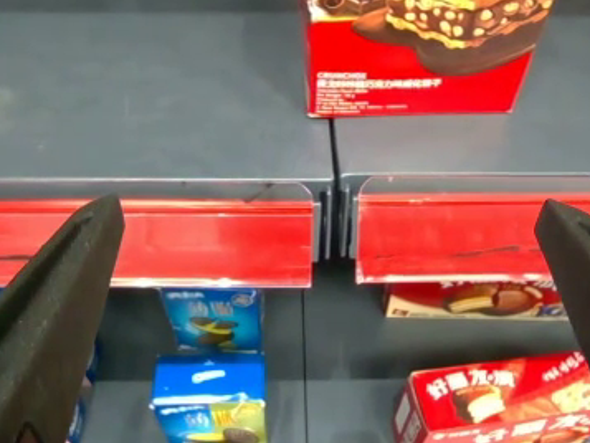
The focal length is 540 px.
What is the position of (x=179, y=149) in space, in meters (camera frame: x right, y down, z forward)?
(-0.052, -0.032, 0.240)

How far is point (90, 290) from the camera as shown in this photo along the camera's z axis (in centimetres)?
10.2

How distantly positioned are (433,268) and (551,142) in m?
0.077

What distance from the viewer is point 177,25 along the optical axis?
0.307 metres

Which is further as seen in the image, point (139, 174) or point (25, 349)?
point (139, 174)

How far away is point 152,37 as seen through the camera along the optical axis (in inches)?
11.78

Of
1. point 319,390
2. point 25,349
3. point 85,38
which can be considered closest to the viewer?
point 25,349

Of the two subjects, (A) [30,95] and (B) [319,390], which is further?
(B) [319,390]

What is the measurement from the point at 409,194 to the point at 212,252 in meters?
0.087

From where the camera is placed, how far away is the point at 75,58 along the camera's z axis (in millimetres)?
286

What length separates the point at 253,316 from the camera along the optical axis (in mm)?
559

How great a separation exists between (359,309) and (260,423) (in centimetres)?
21.1

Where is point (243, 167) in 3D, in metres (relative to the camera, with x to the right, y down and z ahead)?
(-0.022, -0.023, 0.232)

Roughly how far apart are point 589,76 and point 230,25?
7.57 inches

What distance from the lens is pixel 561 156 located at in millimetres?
234

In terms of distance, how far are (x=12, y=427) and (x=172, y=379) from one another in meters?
0.418

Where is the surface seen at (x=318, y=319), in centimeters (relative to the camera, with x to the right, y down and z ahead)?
(2.7, 12.0, 65.4)

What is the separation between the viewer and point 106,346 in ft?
2.052

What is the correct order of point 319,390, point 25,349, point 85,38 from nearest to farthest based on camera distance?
point 25,349 < point 85,38 < point 319,390

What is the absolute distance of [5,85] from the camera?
27.1 centimetres

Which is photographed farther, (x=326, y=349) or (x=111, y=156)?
(x=326, y=349)

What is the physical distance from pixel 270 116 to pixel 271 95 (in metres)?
0.016

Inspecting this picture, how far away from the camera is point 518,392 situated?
487mm
